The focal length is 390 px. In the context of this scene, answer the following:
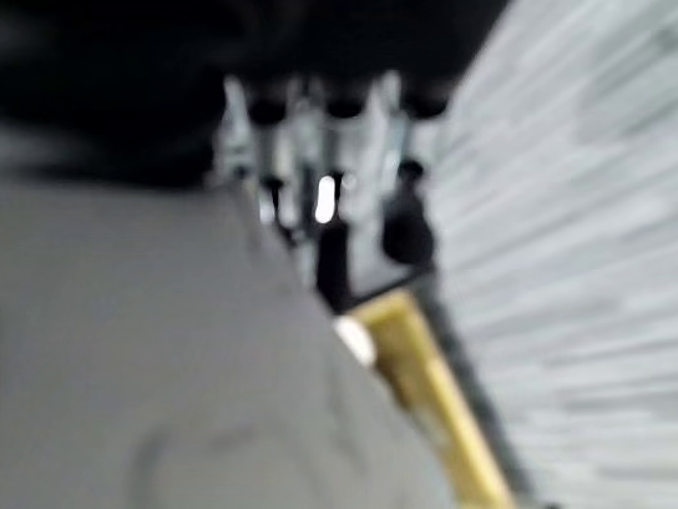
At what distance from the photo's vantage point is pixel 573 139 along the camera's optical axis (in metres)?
0.589

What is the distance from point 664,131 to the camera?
504mm

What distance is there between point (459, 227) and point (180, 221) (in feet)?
2.455

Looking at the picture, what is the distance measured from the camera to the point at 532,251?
26.32 inches

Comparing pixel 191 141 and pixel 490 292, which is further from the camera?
pixel 490 292

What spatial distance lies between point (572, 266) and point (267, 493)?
2.223 ft

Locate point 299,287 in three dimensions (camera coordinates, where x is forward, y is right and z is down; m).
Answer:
(0.085, -0.009, 0.007)

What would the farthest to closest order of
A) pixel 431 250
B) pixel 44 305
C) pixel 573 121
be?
pixel 573 121 > pixel 431 250 > pixel 44 305

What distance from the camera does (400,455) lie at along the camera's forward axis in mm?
81

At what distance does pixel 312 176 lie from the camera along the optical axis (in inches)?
6.07

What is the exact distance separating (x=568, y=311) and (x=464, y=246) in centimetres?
20.6

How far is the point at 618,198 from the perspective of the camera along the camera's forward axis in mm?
560

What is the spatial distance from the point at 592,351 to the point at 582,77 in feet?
1.306

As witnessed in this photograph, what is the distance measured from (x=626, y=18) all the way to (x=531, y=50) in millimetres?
124

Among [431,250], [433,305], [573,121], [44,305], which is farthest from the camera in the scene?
[433,305]

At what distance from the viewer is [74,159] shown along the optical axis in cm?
5.9

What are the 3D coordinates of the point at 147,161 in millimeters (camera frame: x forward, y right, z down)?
(64, -32, -15)

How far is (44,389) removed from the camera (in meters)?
0.045

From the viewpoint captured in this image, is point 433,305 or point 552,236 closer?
point 552,236

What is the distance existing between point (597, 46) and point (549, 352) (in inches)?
18.05

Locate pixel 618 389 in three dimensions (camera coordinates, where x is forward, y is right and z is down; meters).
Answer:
(0.617, 0.420, 0.205)

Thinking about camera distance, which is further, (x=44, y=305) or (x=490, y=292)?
(x=490, y=292)

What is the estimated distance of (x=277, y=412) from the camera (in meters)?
0.063
